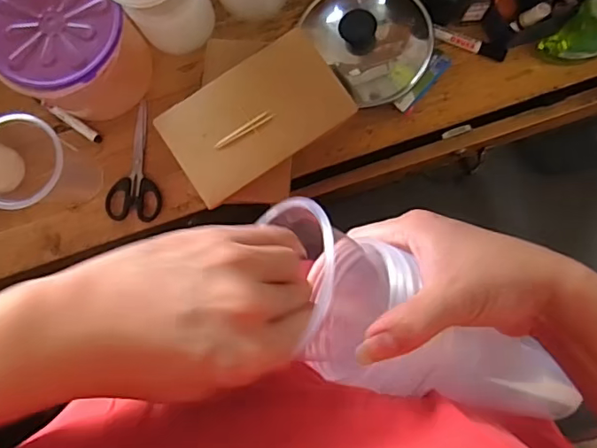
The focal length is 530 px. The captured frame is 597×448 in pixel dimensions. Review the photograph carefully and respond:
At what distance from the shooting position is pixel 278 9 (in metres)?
0.645

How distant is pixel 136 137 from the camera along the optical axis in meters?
0.643

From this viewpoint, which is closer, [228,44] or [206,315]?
[206,315]

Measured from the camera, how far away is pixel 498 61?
2.049 ft

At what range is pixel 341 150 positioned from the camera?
0.629 metres

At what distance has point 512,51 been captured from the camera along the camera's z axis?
0.627 m

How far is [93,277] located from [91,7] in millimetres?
377

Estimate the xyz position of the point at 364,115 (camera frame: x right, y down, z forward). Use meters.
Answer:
(0.078, -0.132, 0.617)

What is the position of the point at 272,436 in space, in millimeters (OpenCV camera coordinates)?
(-13, 101, 270)

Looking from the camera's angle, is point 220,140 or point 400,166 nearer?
point 220,140

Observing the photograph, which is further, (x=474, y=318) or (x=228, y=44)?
(x=228, y=44)

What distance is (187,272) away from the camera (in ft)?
0.820

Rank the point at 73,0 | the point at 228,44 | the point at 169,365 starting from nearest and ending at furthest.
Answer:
the point at 169,365, the point at 73,0, the point at 228,44

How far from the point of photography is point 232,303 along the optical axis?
0.796 feet

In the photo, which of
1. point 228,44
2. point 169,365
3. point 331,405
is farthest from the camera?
point 228,44

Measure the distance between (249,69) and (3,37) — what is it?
25.3cm

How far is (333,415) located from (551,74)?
0.535m

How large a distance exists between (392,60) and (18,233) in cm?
52.0

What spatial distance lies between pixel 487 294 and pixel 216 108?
1.123ft

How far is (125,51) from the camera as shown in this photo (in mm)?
639

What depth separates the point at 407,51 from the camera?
2.139 ft

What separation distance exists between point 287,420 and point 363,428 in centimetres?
3.8

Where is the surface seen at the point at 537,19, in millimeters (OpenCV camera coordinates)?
(263, -227, 561)
